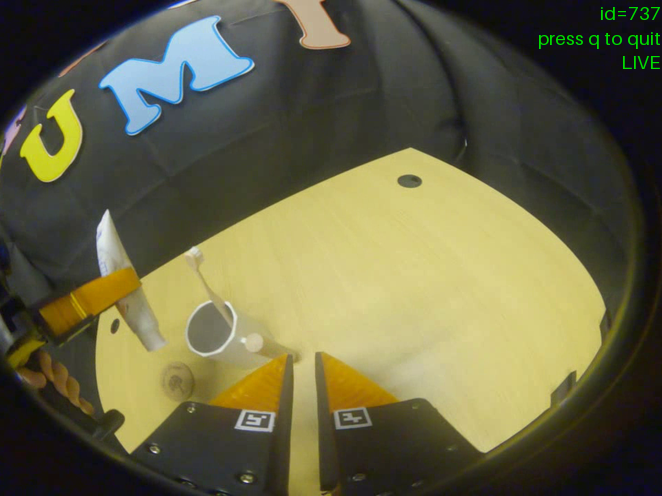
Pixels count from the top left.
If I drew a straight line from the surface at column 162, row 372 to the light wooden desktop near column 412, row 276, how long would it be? 477 millimeters
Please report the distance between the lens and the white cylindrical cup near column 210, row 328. 246 millimeters
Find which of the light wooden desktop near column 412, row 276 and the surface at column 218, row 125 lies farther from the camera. The surface at column 218, row 125
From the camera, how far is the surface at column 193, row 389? 231 millimeters
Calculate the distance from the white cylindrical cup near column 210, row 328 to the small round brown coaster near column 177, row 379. 163 millimeters
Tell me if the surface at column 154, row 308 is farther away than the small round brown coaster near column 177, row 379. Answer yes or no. Yes
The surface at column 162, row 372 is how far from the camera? 252 millimeters
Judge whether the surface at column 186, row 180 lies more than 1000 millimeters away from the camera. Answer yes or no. No
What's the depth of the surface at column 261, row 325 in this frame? 278 millimeters
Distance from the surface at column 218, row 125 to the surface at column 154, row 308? 514 millimeters
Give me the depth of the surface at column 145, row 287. 420 millimeters
